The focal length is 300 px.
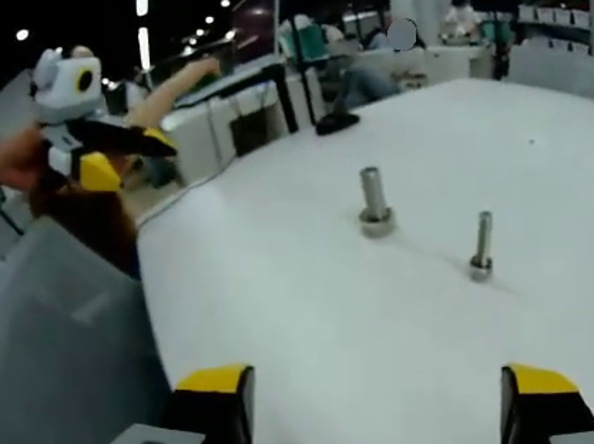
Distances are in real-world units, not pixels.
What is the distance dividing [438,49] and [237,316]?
3780 mm

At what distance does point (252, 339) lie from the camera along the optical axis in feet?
0.743

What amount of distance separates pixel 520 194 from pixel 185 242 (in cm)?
42.8

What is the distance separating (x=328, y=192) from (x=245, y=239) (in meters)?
0.124

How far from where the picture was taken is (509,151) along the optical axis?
1.206 feet

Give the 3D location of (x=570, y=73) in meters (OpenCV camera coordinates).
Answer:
(0.857, -0.530, 0.600)

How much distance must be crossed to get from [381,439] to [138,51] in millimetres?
5867

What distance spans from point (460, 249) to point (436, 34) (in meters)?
5.284

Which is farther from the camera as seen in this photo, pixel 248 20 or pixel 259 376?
pixel 248 20

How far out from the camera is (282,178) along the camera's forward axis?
48.2cm

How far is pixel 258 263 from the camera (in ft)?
1.014

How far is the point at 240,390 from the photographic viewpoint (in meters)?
0.083

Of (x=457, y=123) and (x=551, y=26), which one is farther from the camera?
(x=551, y=26)

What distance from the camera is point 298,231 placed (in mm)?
338

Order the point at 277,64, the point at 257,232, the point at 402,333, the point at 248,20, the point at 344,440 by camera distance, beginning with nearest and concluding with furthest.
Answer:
1. the point at 344,440
2. the point at 402,333
3. the point at 257,232
4. the point at 277,64
5. the point at 248,20

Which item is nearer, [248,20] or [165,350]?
[165,350]

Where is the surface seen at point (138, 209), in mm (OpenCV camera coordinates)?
(-1822, -154, 3121)

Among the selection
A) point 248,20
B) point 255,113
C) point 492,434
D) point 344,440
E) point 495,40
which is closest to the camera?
point 492,434

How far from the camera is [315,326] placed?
8.64 inches

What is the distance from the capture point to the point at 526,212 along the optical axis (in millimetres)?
247

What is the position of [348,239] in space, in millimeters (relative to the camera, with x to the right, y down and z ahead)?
(51, 18, 297)

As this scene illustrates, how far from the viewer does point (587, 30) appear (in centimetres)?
230.7

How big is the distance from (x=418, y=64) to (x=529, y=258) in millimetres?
2604
